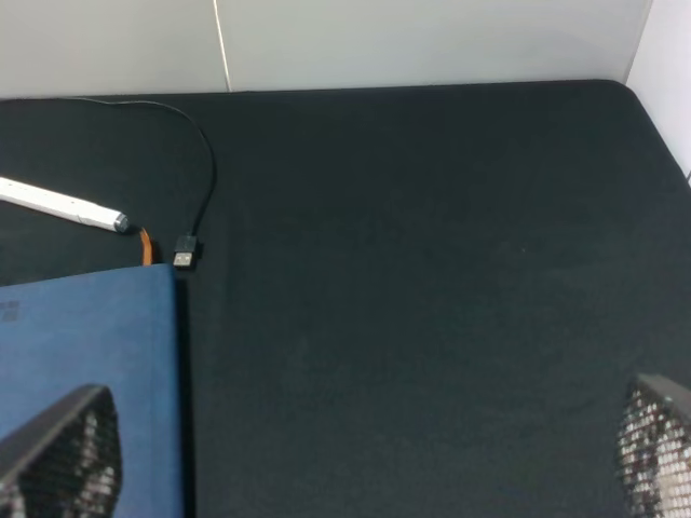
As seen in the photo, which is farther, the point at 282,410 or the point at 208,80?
the point at 208,80

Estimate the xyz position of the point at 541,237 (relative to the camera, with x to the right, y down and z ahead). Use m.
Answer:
(0.146, -0.019, 0.479)

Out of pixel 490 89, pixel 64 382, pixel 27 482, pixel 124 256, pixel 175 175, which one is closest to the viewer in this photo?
pixel 27 482

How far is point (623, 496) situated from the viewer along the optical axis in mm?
349

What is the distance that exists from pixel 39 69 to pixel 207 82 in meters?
0.155

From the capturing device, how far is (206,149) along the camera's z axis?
55.9cm

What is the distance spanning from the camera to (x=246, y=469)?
0.358 metres

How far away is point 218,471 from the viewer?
358 mm

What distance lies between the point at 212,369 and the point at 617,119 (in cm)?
41.6

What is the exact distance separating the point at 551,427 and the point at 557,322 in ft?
0.257

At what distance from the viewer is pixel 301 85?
63.6cm

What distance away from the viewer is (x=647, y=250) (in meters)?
0.469

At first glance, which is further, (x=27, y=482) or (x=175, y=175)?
(x=175, y=175)

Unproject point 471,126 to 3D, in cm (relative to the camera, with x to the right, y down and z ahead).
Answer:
(11.4, -12.1, 57.8)

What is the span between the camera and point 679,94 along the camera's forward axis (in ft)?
1.806

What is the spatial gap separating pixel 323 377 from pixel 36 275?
222 mm

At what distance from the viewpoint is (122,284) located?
424 mm
